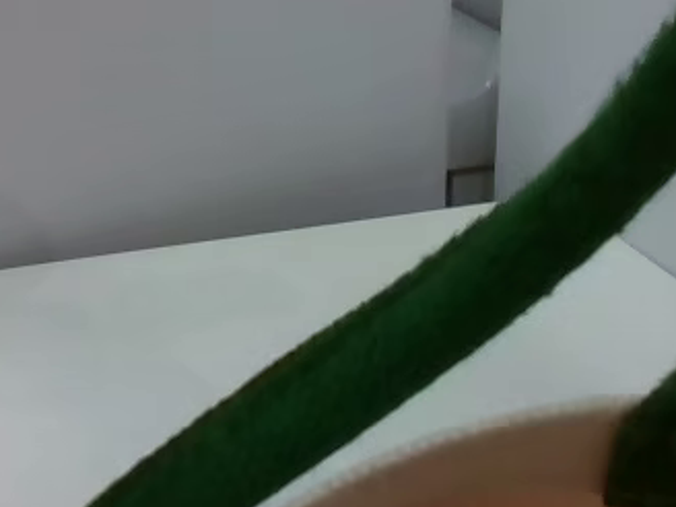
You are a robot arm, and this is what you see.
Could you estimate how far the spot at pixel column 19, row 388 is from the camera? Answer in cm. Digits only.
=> 57.4
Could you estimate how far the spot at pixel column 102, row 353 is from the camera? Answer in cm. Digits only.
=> 60.6
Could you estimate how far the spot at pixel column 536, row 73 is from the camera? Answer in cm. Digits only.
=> 81.4
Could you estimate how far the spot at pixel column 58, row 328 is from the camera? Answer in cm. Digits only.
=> 63.1
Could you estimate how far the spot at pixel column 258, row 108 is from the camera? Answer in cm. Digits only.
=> 76.0
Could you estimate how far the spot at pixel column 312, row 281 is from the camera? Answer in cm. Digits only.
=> 68.2
